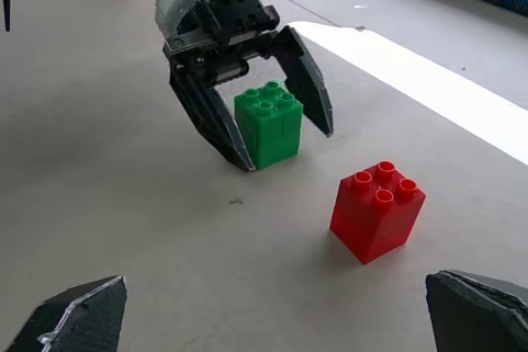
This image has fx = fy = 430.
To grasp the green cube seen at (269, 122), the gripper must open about thirty-eight millimetres.
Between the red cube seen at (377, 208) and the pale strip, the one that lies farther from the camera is the pale strip.
